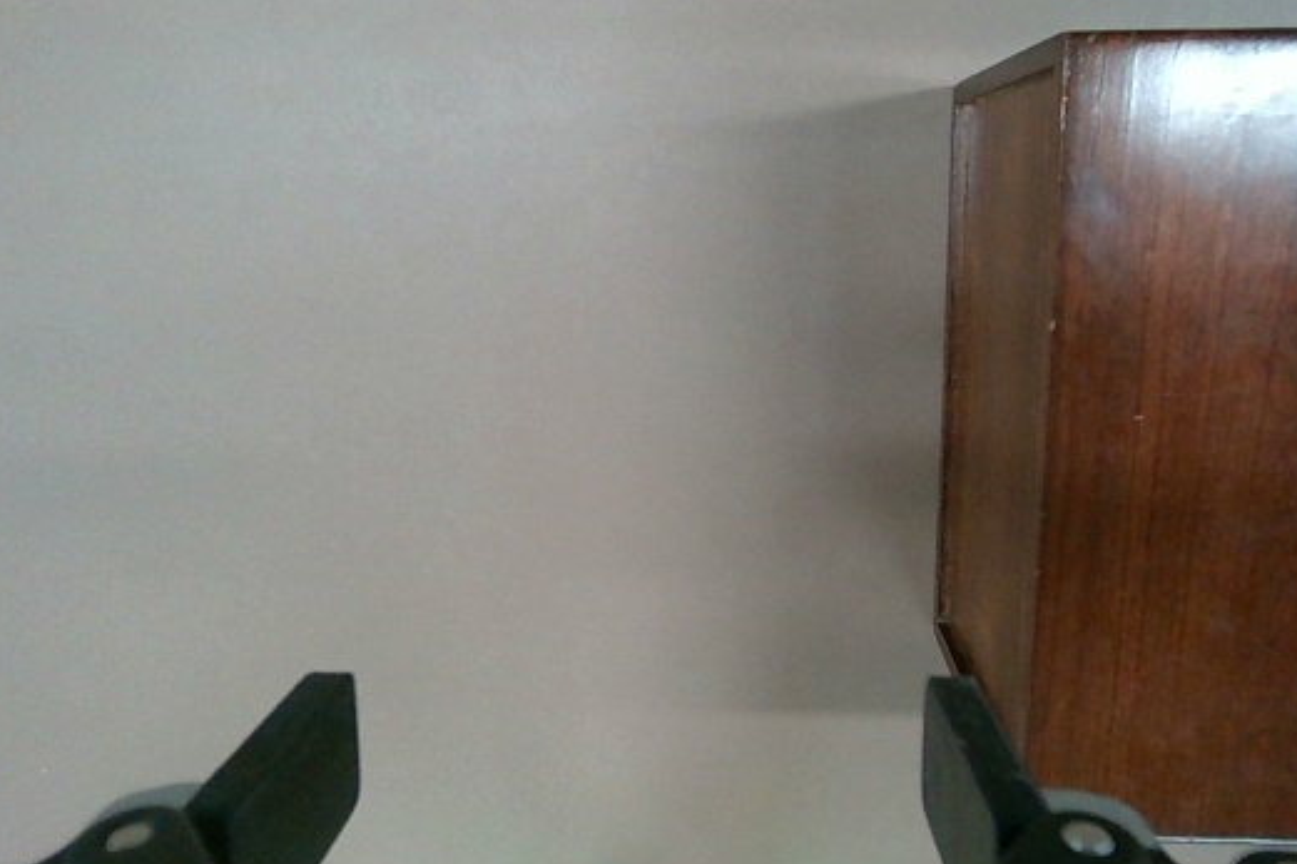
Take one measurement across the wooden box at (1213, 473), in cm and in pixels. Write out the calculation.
Actual size ≈ 33.6 cm
Opposite edges: (1213, 33), (1213, 832)
Size in pixels = 832 − 33 = 799 px
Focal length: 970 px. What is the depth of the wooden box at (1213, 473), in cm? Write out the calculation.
Distance from the camera = focal length × actual size / size in pixels = 970 × 33.6 / 799 = 40.8 cm
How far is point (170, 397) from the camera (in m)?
0.637
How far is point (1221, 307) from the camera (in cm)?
37.8
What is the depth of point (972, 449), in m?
0.528
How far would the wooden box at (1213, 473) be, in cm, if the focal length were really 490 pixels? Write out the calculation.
Distance from the camera = focal length × actual size / size in pixels = 490 × 33.6 / 799 = 20.6 cm
